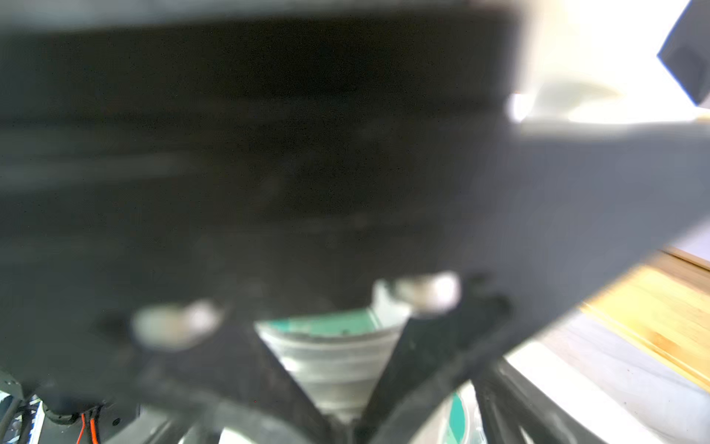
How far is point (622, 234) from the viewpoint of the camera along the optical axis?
1.27 inches

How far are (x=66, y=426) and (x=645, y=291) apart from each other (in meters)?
0.572

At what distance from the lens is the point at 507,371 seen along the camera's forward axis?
7.7cm

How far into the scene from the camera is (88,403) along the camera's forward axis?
24.9 centimetres

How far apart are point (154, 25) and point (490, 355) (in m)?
0.062

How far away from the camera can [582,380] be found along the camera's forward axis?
0.346 meters

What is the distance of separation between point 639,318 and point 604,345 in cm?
27.7

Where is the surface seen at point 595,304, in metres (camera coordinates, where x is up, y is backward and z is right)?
(-0.070, -0.211, 0.208)

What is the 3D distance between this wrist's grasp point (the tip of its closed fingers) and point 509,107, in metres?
0.092

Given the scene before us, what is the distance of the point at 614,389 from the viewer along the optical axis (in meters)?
0.342

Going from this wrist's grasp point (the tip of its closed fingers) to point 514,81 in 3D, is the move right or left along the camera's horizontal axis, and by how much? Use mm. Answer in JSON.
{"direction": "right", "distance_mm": 22}

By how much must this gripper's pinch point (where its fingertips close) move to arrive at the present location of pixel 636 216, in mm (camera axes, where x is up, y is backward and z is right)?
(51, 64, 36)

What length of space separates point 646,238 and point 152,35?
0.226 feet

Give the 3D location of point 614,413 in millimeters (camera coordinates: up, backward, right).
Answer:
(-233, -316, 335)

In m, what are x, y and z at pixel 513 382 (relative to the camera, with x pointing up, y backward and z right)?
(-0.046, -0.074, 0.049)

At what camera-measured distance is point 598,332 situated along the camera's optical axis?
419mm

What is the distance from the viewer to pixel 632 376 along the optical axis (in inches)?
14.21

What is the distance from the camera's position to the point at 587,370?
359 mm

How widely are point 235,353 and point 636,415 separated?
1.700ft

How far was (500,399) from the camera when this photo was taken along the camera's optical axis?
0.079 m
